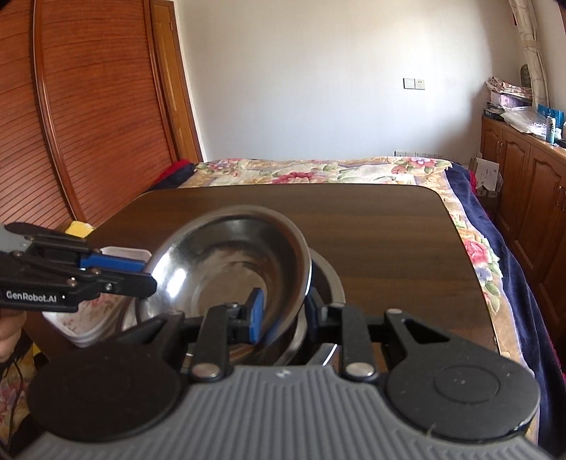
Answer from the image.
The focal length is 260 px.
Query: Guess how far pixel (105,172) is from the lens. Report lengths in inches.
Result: 36.9 inches
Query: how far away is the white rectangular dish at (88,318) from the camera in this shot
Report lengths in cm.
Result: 22.4 centimeters
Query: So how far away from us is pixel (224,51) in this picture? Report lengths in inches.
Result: 70.9 inches
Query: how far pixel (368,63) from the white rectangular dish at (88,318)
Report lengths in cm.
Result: 209.7 centimeters
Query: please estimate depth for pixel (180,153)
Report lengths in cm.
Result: 138.5 centimeters
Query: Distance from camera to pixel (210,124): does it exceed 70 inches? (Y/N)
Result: Y
